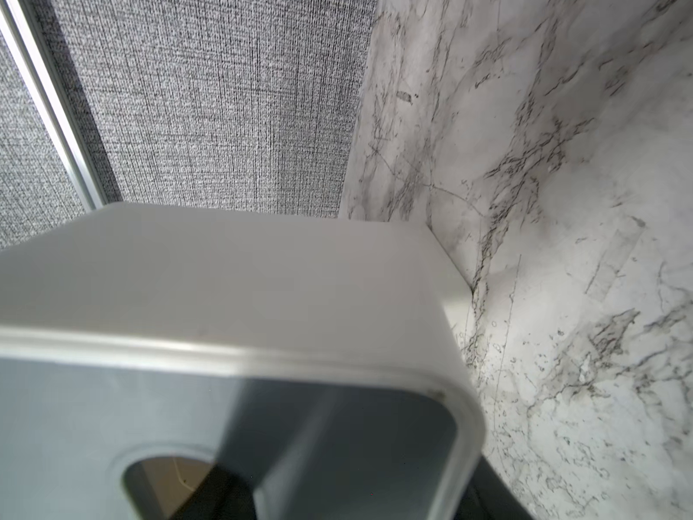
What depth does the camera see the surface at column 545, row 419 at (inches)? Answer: 10.0 in
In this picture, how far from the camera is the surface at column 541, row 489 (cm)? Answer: 26.3 cm
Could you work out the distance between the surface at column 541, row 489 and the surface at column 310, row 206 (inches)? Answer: 24.2 in
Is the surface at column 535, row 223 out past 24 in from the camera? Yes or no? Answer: no
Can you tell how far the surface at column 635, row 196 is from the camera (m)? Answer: 0.180 m
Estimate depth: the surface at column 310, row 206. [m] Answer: 0.717 m
